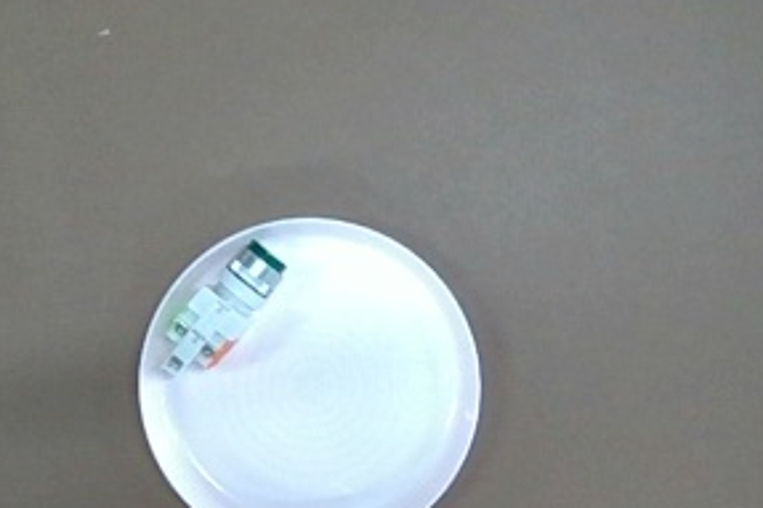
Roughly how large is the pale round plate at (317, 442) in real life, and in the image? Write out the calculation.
True size ≈ 18.5 cm
Opposite edges: (191, 505), (430, 266)
Apparent size = sqrt((430 - 191)^2 + (505 - 266)^2) = 338 px
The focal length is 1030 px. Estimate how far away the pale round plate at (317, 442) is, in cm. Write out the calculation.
Depth = focal length * true size / apparent size = 1030 * 18.5 / 338 = 56.4 cm
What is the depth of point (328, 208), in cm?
56.0
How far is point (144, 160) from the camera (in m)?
0.551
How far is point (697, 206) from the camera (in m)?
0.571
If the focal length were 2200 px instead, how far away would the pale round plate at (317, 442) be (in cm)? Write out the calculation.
Depth = focal length * true size / apparent size = 2200 * 18.5 / 338 = 120.4 cm
